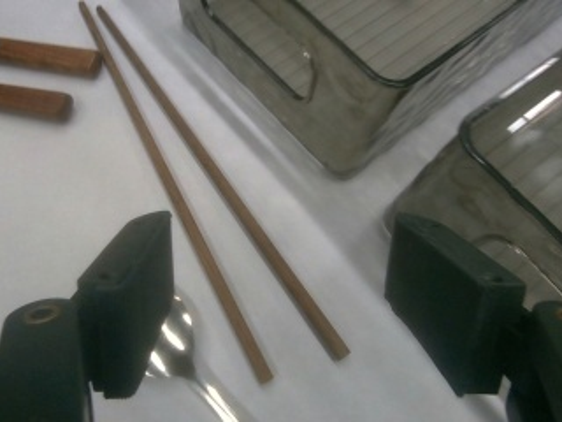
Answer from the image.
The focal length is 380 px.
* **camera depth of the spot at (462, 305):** 7.5 cm.
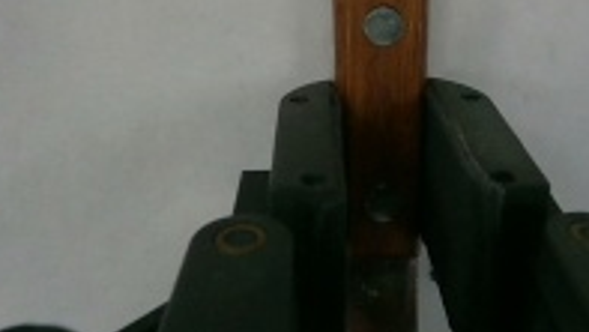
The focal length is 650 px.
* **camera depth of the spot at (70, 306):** 11.9 cm.
